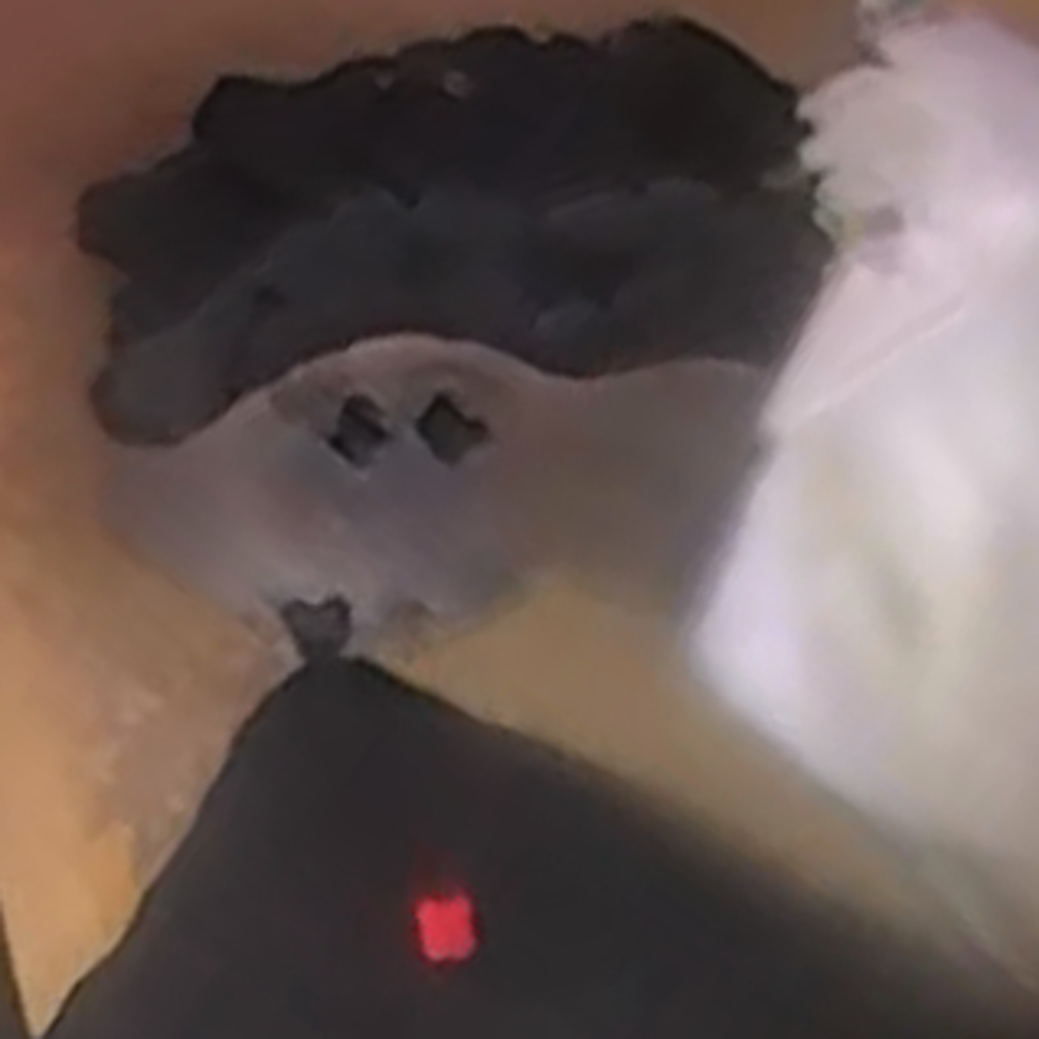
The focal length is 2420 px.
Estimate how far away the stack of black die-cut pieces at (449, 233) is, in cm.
64.7
